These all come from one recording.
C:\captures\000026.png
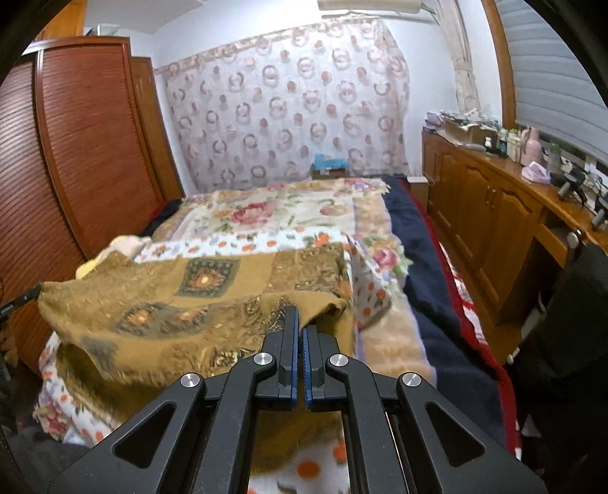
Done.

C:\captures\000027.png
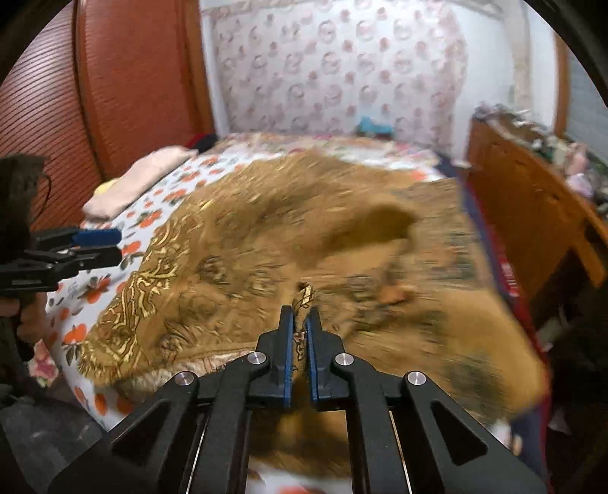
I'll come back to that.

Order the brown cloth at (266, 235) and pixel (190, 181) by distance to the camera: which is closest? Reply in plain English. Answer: The brown cloth at (266, 235) is nearer the lens.
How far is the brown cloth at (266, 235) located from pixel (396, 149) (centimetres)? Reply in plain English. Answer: It's about 131.2 centimetres.
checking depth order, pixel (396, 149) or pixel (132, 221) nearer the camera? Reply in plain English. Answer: Going with pixel (132, 221).
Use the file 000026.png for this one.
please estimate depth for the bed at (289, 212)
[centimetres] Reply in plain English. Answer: Roughly 120.5 centimetres from the viewpoint.
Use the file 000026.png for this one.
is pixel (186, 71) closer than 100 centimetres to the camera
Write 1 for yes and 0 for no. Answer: 0
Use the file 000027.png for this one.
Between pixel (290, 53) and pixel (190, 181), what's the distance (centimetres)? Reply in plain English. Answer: The distance is about 196.2 centimetres.
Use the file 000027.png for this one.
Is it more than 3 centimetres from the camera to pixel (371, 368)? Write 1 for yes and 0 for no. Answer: 1
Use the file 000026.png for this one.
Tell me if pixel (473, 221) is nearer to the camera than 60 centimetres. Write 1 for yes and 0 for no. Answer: 0
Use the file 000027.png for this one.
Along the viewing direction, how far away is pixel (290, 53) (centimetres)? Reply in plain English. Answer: Estimated at 150.1 centimetres.
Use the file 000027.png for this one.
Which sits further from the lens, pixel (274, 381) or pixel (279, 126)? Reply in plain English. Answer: pixel (279, 126)
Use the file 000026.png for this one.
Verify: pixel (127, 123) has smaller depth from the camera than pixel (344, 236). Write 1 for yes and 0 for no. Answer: 0
